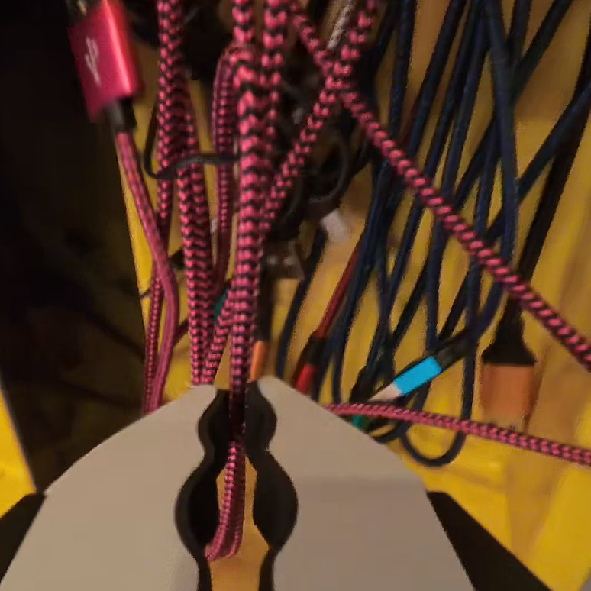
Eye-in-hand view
### Is the spot at pixel <300, 414> in excess of 1.8 in from the lens? Format: JSON
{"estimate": true}

### What distance is the spot at pixel <33, 363> from the camera at, in inches? Format: JSON
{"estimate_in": 6.1}

### Which sits in front relative to the camera, the spot at pixel <141, 469> or the spot at pixel <570, 467>? Format: JSON
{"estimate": "spot at pixel <141, 469>"}

### Not the pixel distance, the real one: how far is the spot at pixel <33, 363> from the spot at pixel <300, 414>, in inches? Format: JSON
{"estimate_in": 3.3}

